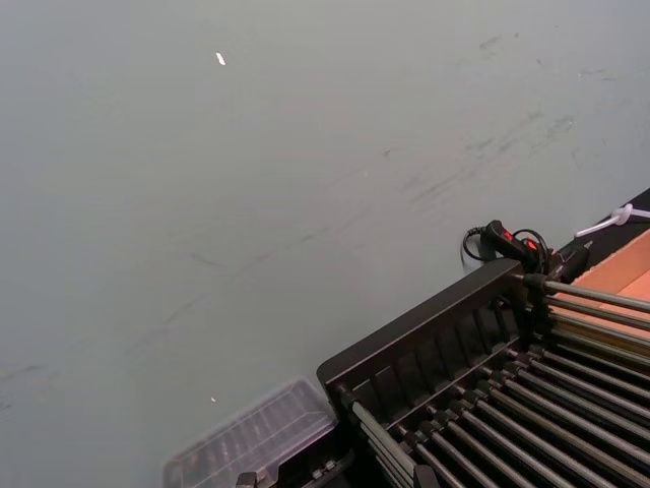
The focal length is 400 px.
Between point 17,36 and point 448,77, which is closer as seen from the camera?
point 17,36

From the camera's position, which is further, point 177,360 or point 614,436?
point 177,360

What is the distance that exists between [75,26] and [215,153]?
0.473ft

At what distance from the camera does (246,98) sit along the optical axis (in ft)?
1.234

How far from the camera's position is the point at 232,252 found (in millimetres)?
408

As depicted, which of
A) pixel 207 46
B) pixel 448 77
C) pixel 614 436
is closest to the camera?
pixel 614 436

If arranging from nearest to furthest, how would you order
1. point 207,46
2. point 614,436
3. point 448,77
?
point 614,436 < point 207,46 < point 448,77

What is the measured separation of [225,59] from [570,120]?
45.3 cm

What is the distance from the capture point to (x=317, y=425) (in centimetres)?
38.7

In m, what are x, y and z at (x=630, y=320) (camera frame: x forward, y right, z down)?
(0.310, 0.235, 0.060)

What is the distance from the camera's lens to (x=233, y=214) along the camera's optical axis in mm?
400

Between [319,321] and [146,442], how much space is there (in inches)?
8.81

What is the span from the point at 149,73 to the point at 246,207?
14.4 cm

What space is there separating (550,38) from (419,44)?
193 millimetres

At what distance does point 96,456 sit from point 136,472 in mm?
44

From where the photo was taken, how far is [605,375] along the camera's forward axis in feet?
1.085

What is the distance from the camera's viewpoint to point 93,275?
0.373 metres

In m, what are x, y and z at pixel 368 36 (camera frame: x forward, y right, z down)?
(0.400, 0.040, -0.208)

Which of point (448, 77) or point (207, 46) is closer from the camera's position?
point (207, 46)

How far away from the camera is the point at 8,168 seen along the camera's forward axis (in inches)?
13.15

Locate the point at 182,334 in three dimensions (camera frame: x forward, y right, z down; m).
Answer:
(0.411, -0.149, 0.093)

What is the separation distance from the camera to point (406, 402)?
39.4 cm

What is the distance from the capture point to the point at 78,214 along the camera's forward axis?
0.357 metres
